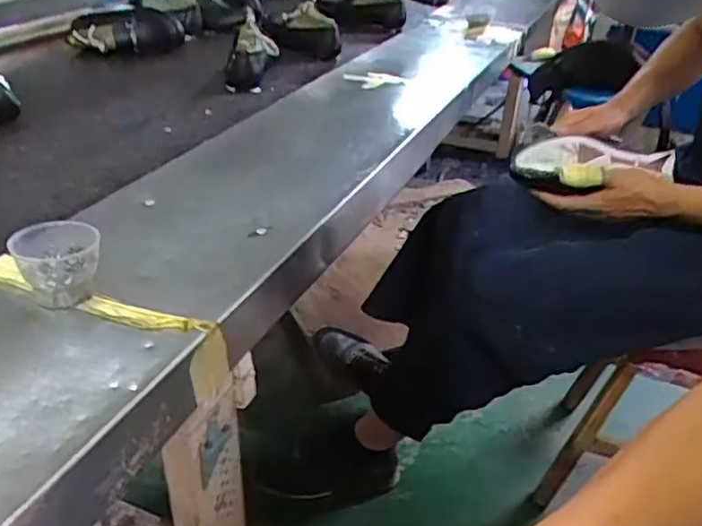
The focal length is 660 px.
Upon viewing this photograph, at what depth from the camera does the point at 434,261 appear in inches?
42.49

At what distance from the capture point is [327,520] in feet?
3.790

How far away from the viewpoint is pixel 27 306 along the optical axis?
0.509 meters

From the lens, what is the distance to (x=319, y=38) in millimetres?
1214

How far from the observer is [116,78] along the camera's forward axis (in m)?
1.174

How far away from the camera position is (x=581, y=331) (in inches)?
34.65

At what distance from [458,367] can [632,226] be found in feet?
1.014

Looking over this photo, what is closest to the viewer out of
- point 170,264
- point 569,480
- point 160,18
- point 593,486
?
point 593,486

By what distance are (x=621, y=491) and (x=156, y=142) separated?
767 millimetres

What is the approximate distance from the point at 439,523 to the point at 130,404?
0.894 m

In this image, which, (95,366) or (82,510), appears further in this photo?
(95,366)

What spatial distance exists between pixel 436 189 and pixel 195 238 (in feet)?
5.054

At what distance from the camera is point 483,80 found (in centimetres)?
122.0

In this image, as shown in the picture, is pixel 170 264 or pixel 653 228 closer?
pixel 170 264

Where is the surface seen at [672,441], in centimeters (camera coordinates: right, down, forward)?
(18.8, 10.4, 38.3)

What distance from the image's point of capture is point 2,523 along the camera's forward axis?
1.128 ft

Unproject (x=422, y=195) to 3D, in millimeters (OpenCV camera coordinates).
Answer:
(220, -206, 2018)

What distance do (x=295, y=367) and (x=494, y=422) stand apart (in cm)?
48.3

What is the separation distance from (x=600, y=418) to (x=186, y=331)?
862 mm

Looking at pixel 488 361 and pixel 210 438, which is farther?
pixel 488 361

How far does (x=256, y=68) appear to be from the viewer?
113.5 centimetres

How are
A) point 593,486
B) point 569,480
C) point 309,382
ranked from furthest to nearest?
point 309,382 → point 569,480 → point 593,486

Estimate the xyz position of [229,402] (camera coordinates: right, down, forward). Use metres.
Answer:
(-0.150, 0.173, 0.813)
